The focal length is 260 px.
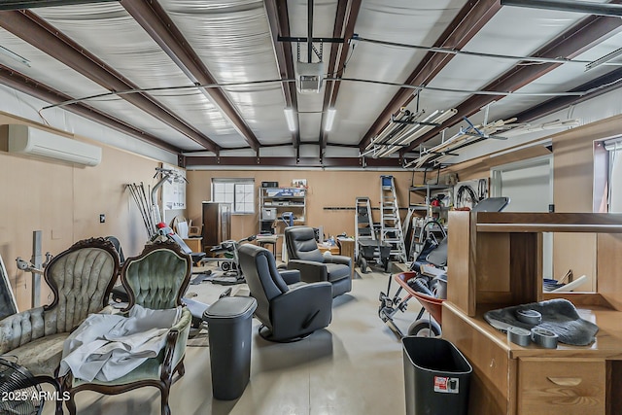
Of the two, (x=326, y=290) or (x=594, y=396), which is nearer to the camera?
(x=594, y=396)

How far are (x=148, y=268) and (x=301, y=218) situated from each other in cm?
484

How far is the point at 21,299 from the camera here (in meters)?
2.97

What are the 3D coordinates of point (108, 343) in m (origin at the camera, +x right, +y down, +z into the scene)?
(-1.32, 0.89, 1.71)

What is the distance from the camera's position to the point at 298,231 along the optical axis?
4340mm

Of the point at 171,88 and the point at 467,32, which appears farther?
the point at 171,88

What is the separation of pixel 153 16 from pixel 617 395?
365 cm

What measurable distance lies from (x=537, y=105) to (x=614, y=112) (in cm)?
103

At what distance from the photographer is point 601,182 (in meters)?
3.02

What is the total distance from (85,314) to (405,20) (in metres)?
3.71

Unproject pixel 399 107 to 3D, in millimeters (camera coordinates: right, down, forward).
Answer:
(1358, -1529, 4008)

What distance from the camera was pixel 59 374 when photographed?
1.55 metres

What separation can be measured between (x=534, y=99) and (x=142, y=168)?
6.69 m

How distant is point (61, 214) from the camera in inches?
135

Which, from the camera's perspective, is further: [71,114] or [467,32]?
[71,114]

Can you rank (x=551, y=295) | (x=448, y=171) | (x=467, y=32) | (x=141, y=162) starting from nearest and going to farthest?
1. (x=551, y=295)
2. (x=467, y=32)
3. (x=141, y=162)
4. (x=448, y=171)

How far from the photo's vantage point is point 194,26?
238 centimetres

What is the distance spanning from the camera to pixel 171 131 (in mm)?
5379

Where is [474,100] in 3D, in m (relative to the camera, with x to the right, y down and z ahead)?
(2.36, -1.54, 3.79)

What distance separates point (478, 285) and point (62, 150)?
14.8ft

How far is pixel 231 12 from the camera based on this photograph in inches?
86.6

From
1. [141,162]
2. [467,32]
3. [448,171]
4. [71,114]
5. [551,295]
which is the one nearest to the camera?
[551,295]

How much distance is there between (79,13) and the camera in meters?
2.11
